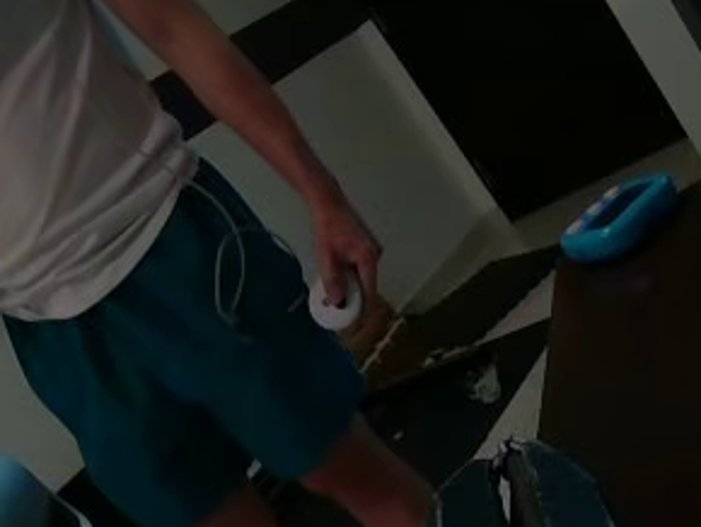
far object the spot at (112, 397) vs the spot at (576, 491) = the spot at (112, 397)
the person seen at (15, 107) → the spot at (576, 491) length = 114.8 centimeters
distance from camera to the person seen at (15, 107) = 114.8 centimeters
measured depth of the spot at (368, 281) = 123.6 centimeters
depth at the spot at (134, 460) = 121.4 centimeters
point-to-point distance the spot at (15, 27)–the spot at (134, 460) = 51.8 centimeters
the spot at (80, 18) distance from lens = 118.4 centimeters
